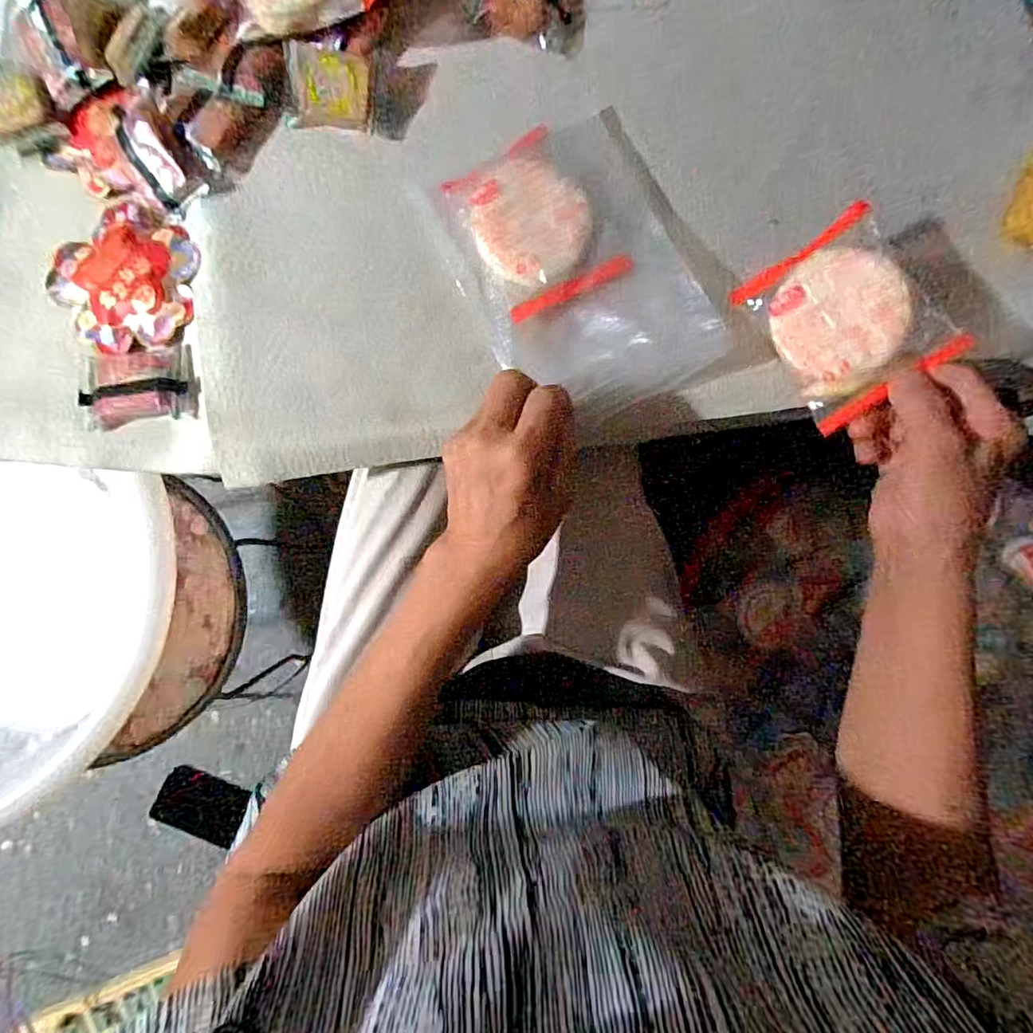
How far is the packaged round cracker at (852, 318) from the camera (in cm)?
33.0
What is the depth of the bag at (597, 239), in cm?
34.8
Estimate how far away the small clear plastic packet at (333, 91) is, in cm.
34.6
